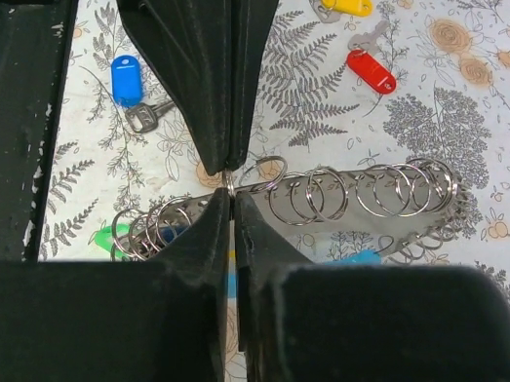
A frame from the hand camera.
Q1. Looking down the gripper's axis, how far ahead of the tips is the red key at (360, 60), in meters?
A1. 0.183

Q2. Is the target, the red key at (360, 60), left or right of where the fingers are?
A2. right

